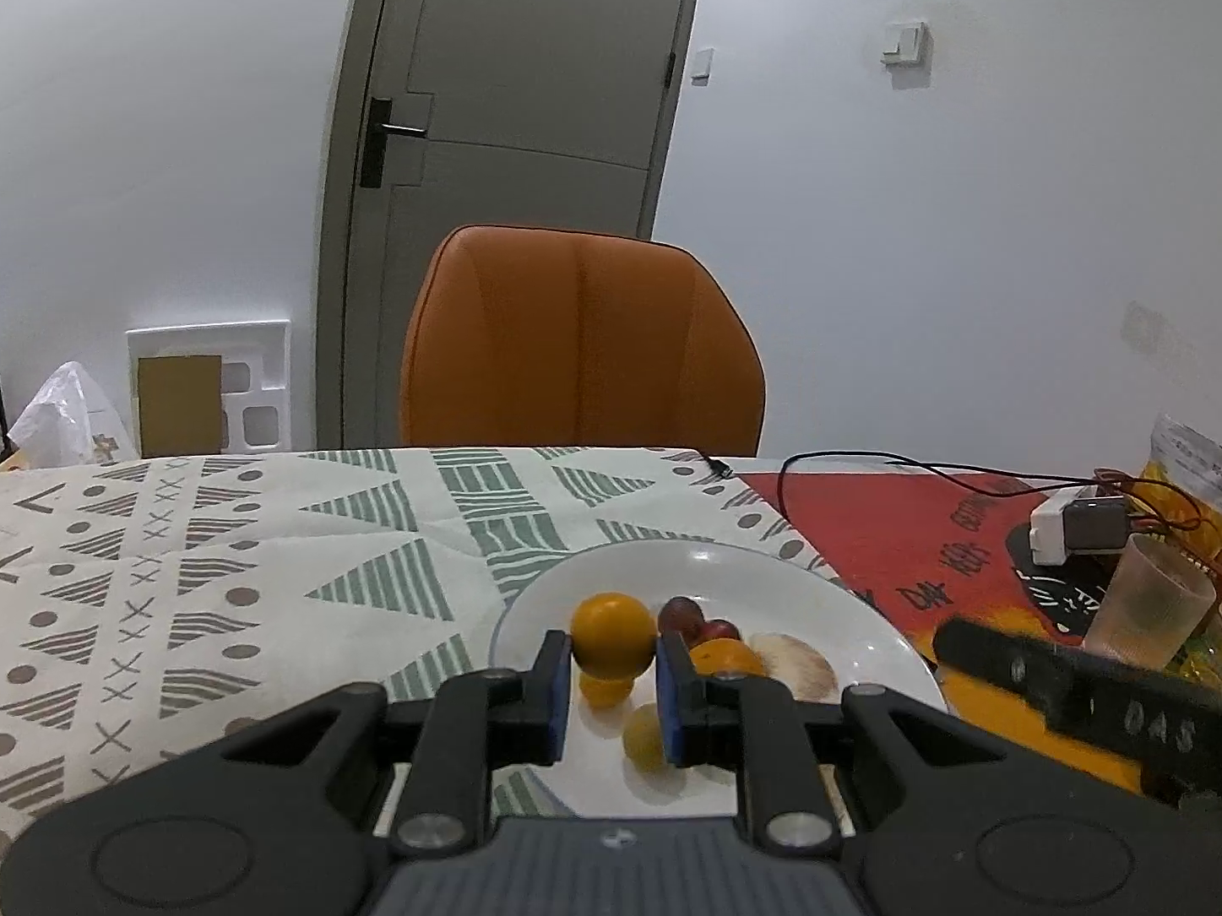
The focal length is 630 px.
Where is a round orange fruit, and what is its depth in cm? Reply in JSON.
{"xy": [613, 635], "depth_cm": 13.9}
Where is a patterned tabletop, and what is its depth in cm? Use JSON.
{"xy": [199, 577], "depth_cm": 27.9}
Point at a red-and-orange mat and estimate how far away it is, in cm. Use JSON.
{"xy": [875, 524], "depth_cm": 49.4}
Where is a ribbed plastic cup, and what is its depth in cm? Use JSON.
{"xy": [1150, 606], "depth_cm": 29.9}
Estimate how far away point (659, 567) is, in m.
0.322
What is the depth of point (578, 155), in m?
1.436
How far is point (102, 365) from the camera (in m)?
1.167
